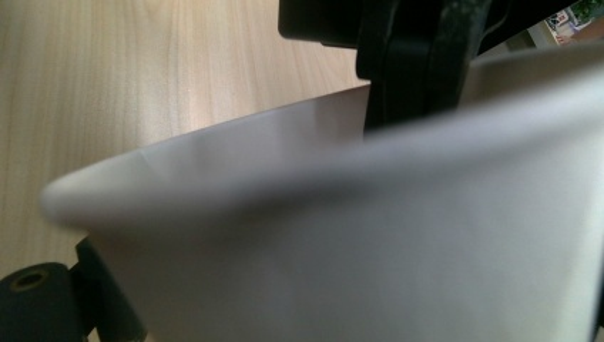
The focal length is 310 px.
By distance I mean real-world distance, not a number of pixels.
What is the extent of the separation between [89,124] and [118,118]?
14 millimetres

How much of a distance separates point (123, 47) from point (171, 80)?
0.032 metres

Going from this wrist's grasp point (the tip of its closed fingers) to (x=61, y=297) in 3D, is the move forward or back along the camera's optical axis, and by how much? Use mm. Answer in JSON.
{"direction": "back", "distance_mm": 52}

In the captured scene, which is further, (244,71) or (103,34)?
(244,71)

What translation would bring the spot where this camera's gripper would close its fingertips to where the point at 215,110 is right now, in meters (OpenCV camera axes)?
(-0.066, -0.047, 0.093)

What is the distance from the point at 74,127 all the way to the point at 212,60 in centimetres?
10.3

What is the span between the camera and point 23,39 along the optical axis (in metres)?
0.153

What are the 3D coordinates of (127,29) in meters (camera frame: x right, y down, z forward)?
(-0.107, -0.087, 0.190)

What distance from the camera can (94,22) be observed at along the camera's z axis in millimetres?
178

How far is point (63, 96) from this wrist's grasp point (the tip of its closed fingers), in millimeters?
141

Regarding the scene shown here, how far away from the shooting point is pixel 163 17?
0.210 meters

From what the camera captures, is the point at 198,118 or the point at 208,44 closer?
the point at 198,118

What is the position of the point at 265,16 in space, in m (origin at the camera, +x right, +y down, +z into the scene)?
(-0.032, -0.139, 0.279)

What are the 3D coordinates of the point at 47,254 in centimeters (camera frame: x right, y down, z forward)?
(-9.9, 3.3, 11.9)

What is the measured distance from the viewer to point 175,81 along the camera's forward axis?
0.642ft

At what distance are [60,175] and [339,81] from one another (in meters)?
0.244

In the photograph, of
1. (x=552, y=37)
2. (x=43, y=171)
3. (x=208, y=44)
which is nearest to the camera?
(x=43, y=171)

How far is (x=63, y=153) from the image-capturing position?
0.472ft

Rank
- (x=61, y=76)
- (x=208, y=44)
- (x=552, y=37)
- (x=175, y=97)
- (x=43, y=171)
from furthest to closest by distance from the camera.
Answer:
1. (x=552, y=37)
2. (x=208, y=44)
3. (x=175, y=97)
4. (x=61, y=76)
5. (x=43, y=171)

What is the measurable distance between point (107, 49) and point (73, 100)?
41 mm

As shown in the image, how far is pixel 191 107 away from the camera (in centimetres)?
19.5

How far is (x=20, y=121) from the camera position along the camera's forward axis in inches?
5.47

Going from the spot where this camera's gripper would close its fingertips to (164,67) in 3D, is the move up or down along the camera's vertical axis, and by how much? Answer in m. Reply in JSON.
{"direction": "up", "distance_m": 0.072}

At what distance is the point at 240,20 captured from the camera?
0.256 meters

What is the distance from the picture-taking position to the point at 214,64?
0.220 m

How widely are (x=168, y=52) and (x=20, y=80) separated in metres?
0.081

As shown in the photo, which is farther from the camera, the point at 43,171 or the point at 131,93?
the point at 131,93
